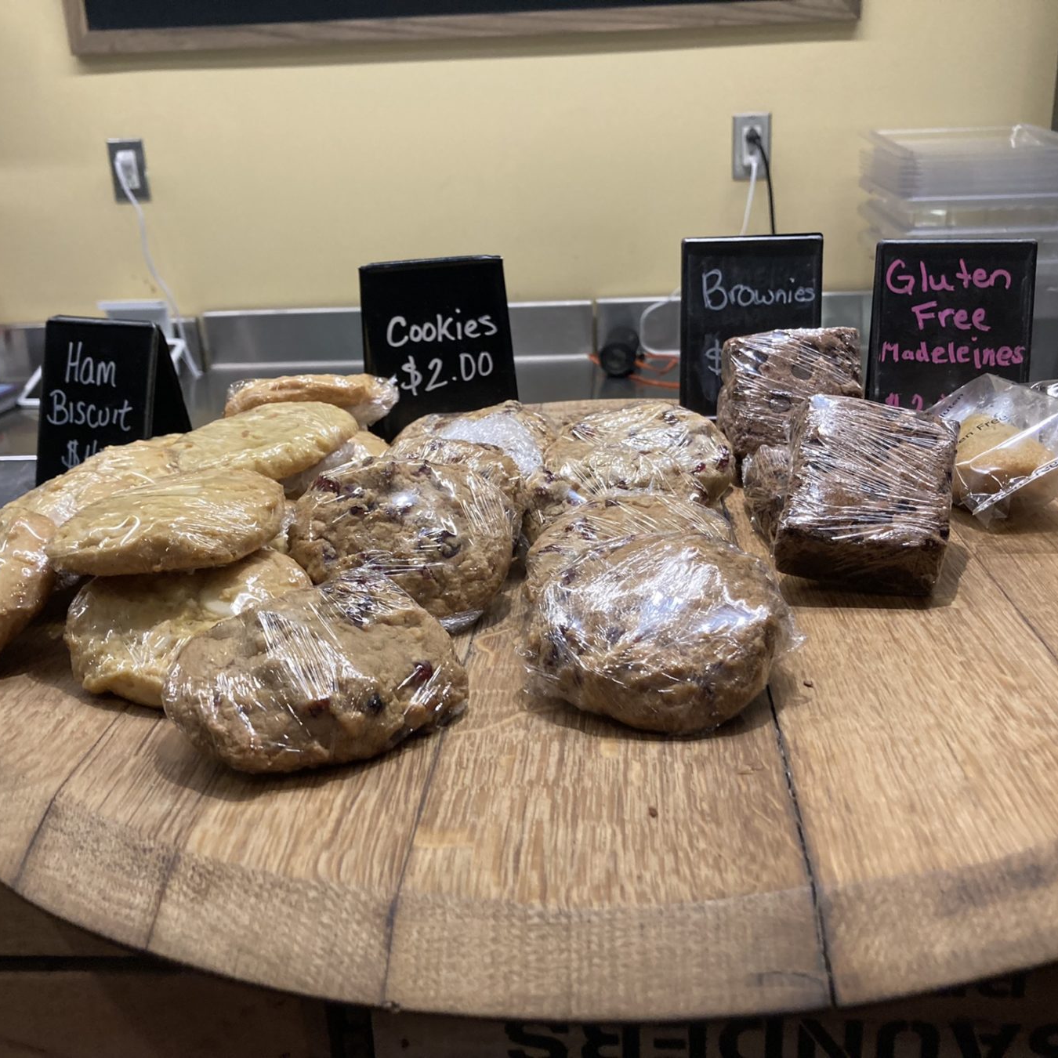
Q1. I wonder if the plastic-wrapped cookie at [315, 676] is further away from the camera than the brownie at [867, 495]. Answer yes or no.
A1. No

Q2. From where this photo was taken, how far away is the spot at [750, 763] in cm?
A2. 55.3 cm

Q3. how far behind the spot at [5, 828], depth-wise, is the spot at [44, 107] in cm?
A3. 66.8 cm

